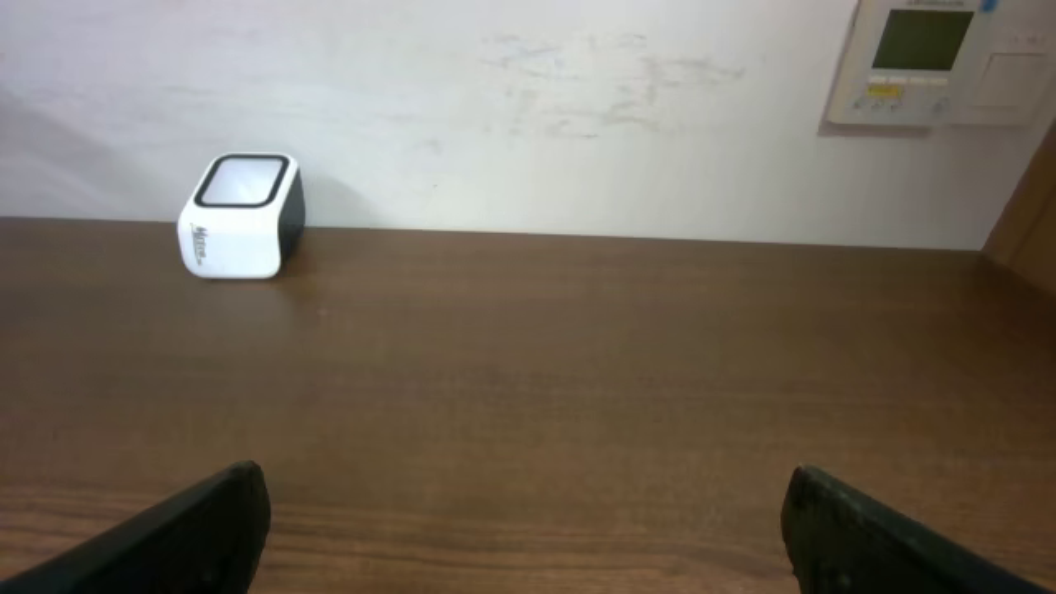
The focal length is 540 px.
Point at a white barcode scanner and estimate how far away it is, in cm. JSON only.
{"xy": [240, 225], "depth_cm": 48.5}
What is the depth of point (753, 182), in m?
0.614
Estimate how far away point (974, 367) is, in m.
0.425
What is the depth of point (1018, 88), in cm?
56.7
